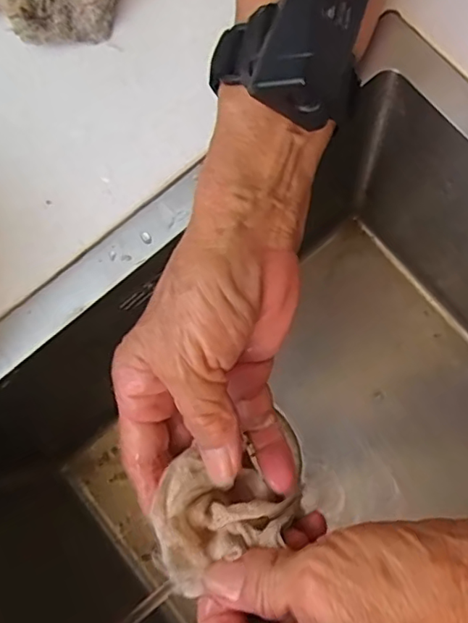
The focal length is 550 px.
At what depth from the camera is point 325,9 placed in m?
0.194

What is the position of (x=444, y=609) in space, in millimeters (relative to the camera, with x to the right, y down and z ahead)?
(72, 100, 190)

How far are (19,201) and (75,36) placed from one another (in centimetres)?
9.4

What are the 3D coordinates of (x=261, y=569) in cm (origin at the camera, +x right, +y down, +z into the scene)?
(1.2, 10.2, 23.2)

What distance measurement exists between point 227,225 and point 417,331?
493 mm

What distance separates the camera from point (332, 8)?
0.638ft

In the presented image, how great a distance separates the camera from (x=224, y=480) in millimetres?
251

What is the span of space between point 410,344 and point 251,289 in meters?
0.482

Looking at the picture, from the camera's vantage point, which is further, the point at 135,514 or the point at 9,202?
the point at 135,514

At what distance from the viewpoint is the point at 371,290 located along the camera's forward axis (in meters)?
0.657

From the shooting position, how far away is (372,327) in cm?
66.4

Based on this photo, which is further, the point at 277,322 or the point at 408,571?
the point at 277,322

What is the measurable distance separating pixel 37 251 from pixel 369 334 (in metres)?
0.465

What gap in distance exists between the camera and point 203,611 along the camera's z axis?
0.794 ft

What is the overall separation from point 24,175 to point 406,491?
536 millimetres

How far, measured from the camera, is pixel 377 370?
666mm

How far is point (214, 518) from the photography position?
24.7 cm

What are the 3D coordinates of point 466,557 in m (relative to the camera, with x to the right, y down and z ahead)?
(0.084, 0.087, 0.198)

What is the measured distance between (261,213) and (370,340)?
1.522 ft

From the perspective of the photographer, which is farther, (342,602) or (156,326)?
(156,326)

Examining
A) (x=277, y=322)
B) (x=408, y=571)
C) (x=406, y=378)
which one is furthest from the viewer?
(x=406, y=378)

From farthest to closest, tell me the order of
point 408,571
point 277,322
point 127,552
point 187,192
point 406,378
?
point 406,378 > point 127,552 > point 187,192 > point 277,322 > point 408,571

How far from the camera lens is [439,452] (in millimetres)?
645
